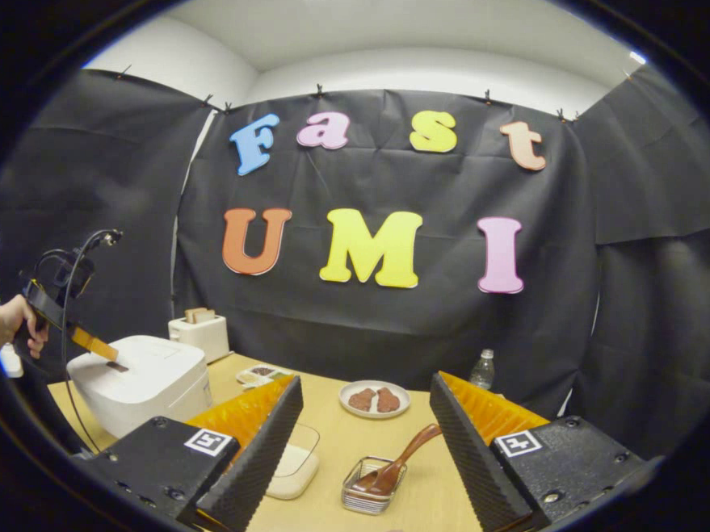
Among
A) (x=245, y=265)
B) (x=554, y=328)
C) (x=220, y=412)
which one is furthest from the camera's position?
(x=245, y=265)

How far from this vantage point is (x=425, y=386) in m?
0.831

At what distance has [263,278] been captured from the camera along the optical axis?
0.996 meters

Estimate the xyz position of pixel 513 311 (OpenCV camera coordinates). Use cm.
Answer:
(57.1, 18.1, 79.0)

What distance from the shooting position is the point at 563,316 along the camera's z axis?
73.8 cm

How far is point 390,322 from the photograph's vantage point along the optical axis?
88.4 centimetres

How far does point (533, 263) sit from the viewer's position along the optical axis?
793mm

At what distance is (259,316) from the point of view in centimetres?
97.7

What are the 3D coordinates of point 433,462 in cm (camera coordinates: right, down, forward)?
(15.7, 46.3, 36.4)

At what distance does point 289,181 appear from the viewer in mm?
1020

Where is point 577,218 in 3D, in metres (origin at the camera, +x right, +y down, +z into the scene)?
(0.917, -0.243, 0.754)

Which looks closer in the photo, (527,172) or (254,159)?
(527,172)

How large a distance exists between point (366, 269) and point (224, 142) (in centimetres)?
107.3

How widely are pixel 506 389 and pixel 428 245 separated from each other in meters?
0.719

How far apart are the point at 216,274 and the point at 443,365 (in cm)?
102.3

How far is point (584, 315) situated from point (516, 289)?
0.381 metres

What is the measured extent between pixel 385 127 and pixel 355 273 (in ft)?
2.394

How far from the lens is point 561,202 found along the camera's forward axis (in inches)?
30.57

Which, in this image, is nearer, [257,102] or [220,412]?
[220,412]

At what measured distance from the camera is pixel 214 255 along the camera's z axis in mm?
1035

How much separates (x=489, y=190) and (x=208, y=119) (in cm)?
150.8

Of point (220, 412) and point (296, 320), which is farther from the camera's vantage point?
point (296, 320)

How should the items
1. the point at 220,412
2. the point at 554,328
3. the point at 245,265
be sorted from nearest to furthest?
the point at 220,412 → the point at 554,328 → the point at 245,265
